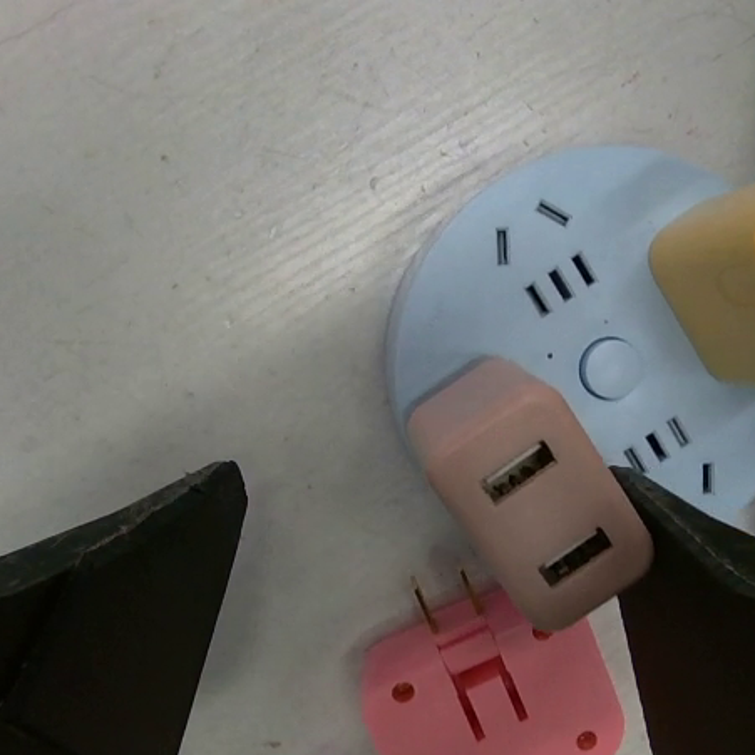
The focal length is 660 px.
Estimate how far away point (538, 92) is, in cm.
16.9
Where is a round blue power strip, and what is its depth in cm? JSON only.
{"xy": [534, 280], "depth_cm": 14.7}
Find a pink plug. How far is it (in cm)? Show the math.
Pixel: (486, 710)
Opposite edges: (364, 693), (615, 693)
Size in pixels = 615 - 364 = 251 px
Real size ≈ 6.8 cm
Distance = focal length × real size / size in pixels = 660 × 6.8 / 251 = 17.9 cm
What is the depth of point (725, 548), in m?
0.093
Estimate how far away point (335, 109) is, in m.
0.163
